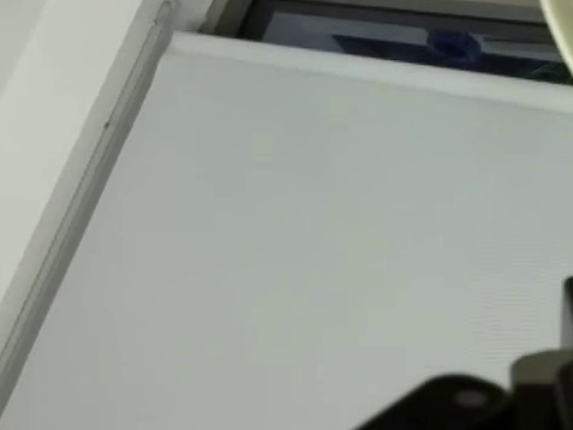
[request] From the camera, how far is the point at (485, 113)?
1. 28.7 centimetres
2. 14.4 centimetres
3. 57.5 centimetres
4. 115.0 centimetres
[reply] 4
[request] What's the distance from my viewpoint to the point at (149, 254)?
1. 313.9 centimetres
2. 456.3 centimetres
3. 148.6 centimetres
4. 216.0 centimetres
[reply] 3
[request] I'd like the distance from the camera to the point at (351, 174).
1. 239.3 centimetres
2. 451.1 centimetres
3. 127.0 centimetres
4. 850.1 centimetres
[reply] 3
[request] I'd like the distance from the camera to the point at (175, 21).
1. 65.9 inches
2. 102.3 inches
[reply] 1
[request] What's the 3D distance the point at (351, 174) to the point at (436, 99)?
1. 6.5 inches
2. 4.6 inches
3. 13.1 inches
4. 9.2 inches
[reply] 1
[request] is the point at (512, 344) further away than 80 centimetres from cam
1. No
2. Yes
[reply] 2
